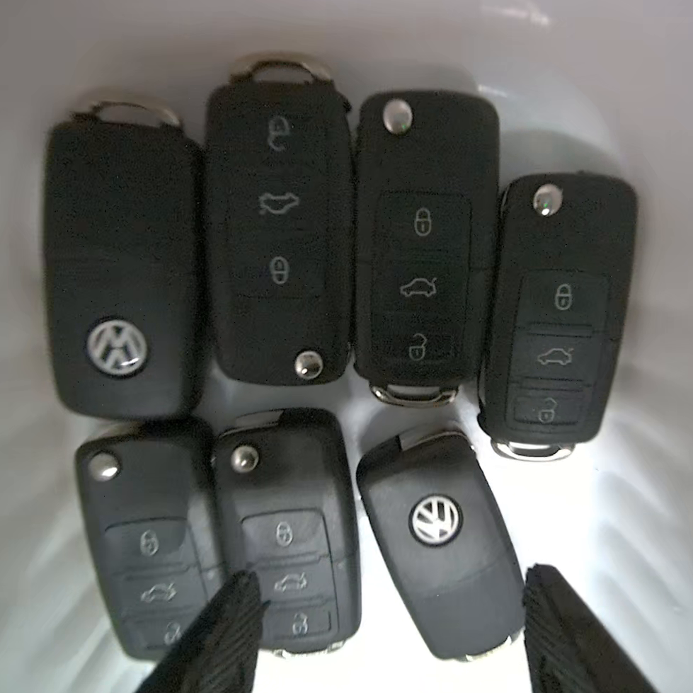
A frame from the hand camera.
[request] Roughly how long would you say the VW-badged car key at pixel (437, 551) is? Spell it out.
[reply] Seven centimetres
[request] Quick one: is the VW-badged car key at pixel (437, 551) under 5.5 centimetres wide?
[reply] Yes
